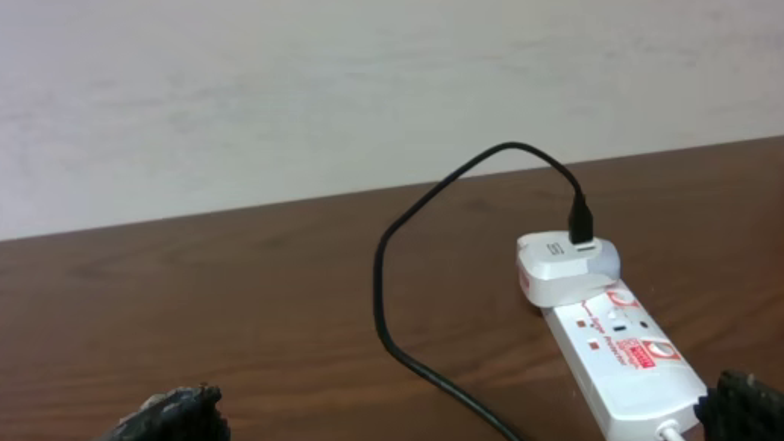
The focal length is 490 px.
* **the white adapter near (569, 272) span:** 2.7 inches
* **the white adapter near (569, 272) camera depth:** 13.1 inches
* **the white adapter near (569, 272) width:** 1.7 inches
